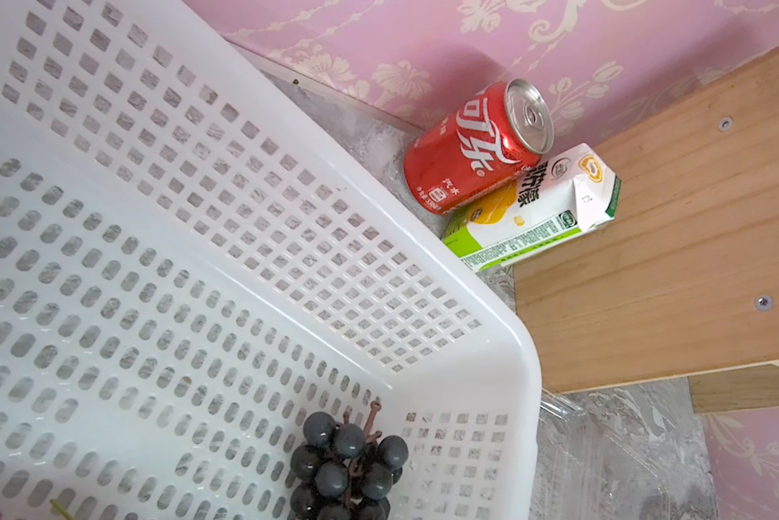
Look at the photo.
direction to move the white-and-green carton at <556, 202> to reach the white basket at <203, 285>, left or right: left
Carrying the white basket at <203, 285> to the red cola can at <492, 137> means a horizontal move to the right in the frame.
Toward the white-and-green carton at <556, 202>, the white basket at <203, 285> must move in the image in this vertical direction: up.
